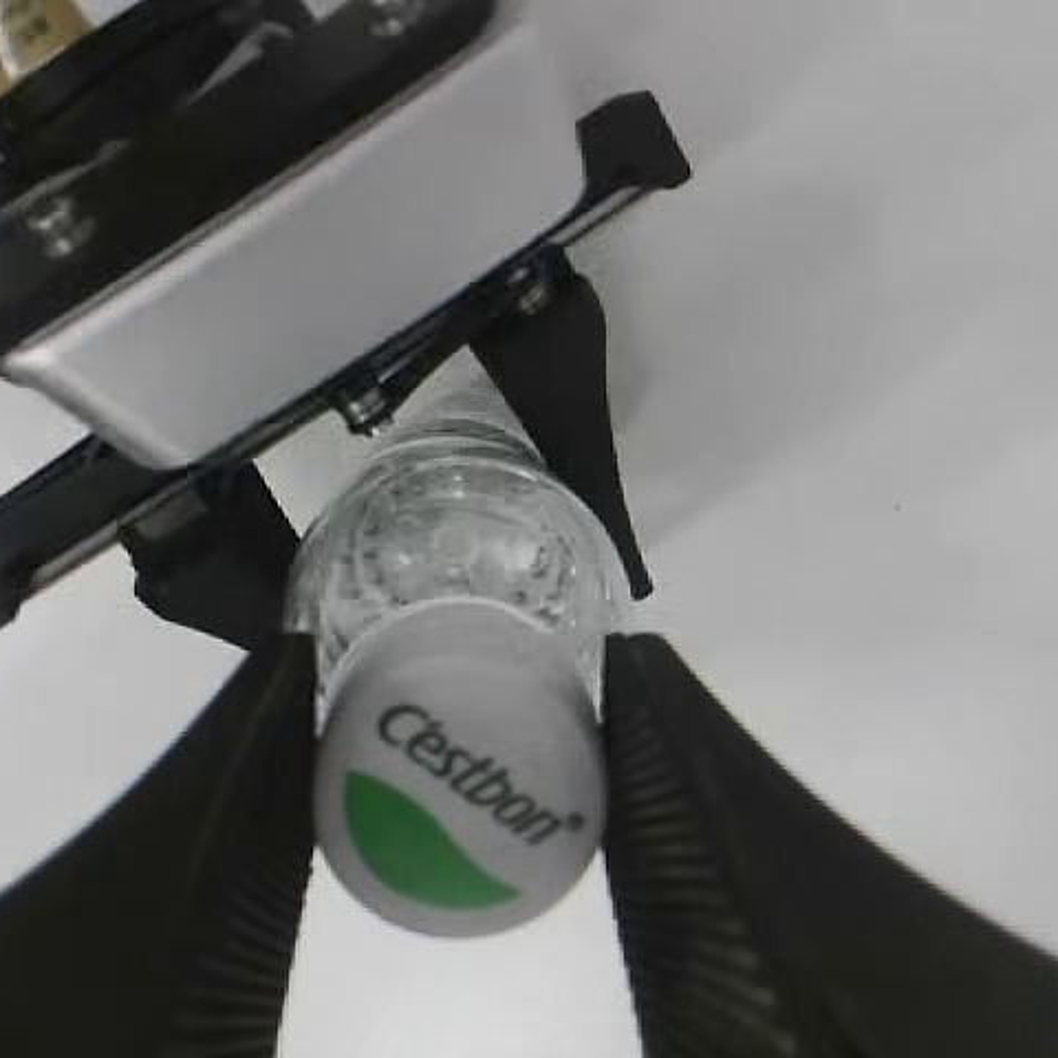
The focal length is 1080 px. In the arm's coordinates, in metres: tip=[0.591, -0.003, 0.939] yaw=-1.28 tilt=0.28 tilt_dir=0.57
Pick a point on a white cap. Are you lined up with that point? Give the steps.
White cap: at (459, 805)
Spot straight below the gripper: (464, 715)
Gap right in the image ≈ 0.000 m
Gap up in the image ≈ -0.003 m
Image right, in the arm's axes = (cos(yaw), sin(yaw)) = (cos(-1.28), sin(-1.28)) = (0.287, -0.958)
Image up, in the arm's axes = (-sin(yaw), cos(yaw)) = (0.958, 0.287)
Move = gap right · image right + gap up · image up = 0.000 · (0.287, -0.958) + (-0.003) · (0.958, 0.287) = (-0.003, -0.001) m
Goal = tip + move = (0.591, -0.003) + (-0.003, -0.001) = (0.588, -0.004) m
Length of the move = √((-0.003)² + (-0.001)²) = 0.003 m
Lined up (within 0.02 m)? 0.003 < 0.02, so yes
